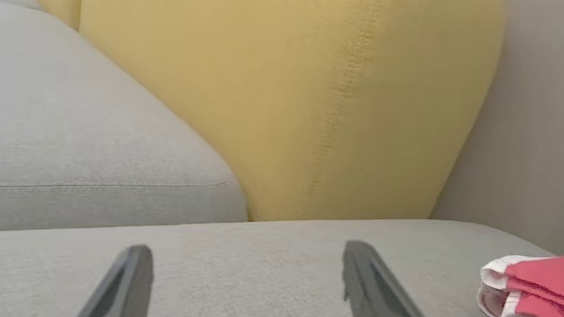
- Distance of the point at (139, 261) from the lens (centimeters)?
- 9.4 cm
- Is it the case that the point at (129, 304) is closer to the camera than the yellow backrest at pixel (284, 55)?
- Yes
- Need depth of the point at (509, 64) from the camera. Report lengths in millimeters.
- 772 mm
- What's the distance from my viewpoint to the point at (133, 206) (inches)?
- 21.2 in
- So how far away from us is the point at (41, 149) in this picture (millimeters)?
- 512 mm
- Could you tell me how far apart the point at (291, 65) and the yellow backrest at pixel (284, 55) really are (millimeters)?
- 21 mm
